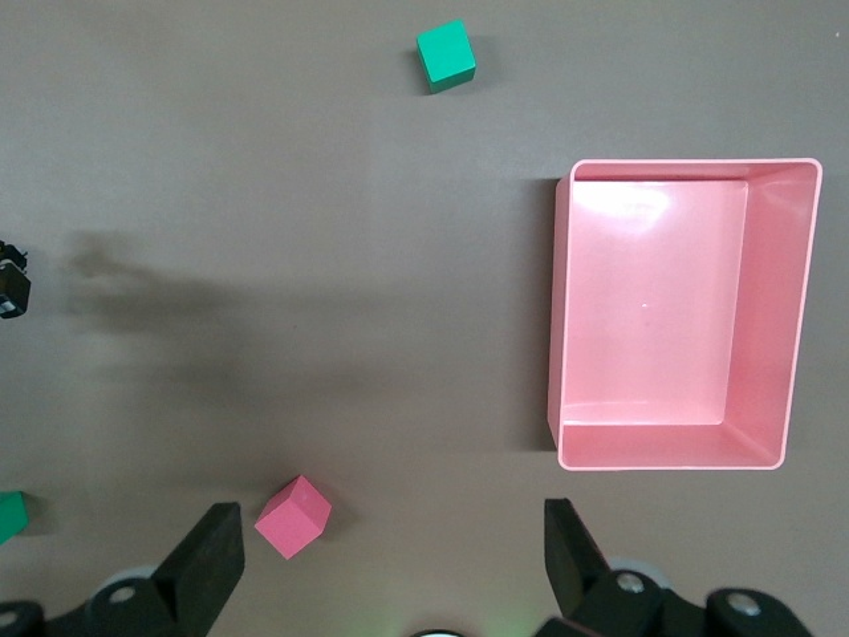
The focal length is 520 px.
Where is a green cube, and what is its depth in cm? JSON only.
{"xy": [446, 53], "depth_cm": 52.6}
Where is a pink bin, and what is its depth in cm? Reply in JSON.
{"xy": [682, 258], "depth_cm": 60.7}
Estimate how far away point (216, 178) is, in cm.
59.9
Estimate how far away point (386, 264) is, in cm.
61.6
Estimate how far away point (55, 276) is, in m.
0.623
